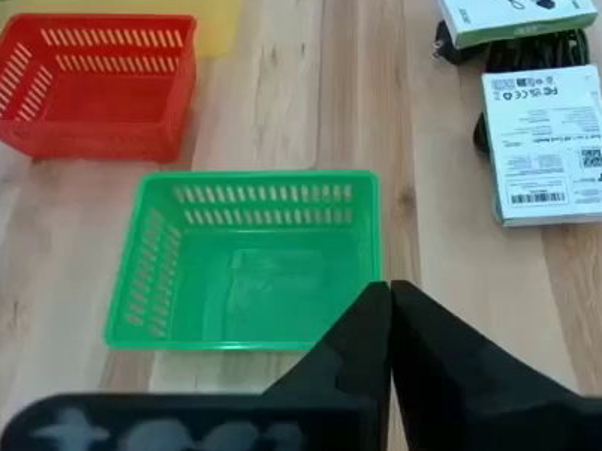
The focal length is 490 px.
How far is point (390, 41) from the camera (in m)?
0.45
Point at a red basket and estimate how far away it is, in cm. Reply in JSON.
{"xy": [81, 93], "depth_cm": 41.4}
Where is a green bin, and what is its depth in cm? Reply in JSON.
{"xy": [250, 253], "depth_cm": 34.3}
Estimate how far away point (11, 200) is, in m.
0.37
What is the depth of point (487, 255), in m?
0.34
